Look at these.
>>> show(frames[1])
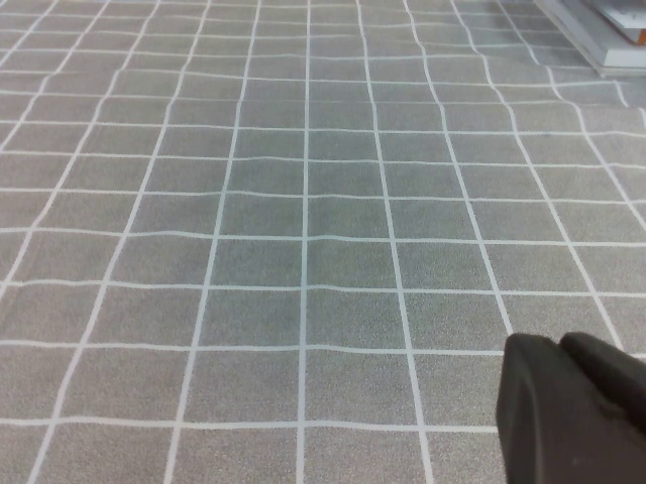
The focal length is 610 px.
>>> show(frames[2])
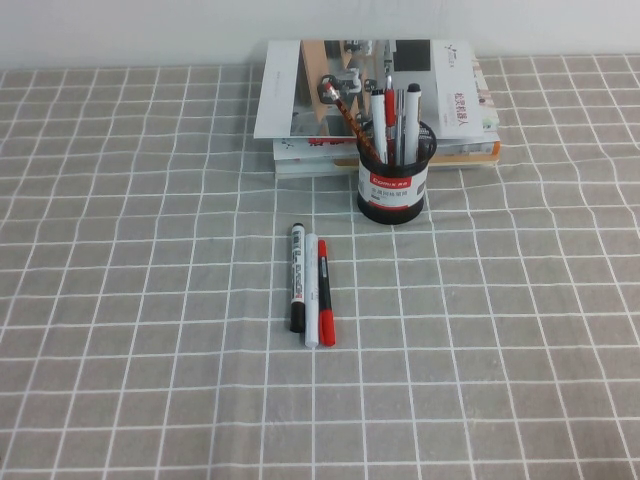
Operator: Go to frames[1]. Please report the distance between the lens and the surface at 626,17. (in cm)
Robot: 45.4
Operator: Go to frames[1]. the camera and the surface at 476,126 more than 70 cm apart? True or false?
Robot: False
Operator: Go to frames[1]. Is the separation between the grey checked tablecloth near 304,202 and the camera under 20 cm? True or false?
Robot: False
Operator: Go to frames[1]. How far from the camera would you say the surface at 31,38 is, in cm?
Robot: 52.1
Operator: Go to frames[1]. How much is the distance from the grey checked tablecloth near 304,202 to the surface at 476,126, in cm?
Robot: 13.4
